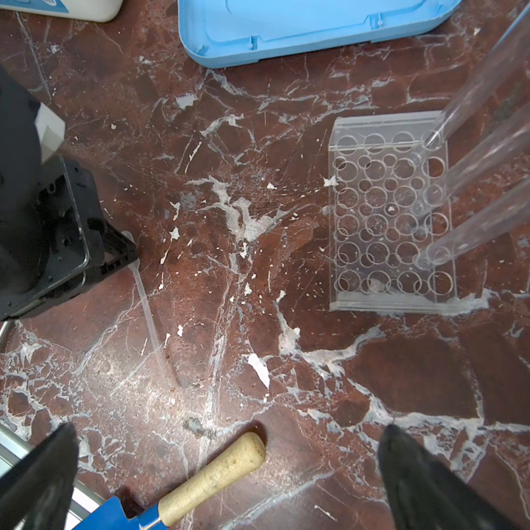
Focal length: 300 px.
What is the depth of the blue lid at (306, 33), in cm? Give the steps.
Actual size ≈ 21.1 cm
Opposite edges: (179, 33), (419, 33)
Apparent size = 419 − 179 = 240 px
Depth = focal length × actual size ÷ apparent size = 300 × 21.1 ÷ 240 = 26.4 cm
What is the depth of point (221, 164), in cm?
27.5
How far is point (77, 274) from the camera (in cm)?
16.8
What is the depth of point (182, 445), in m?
0.247
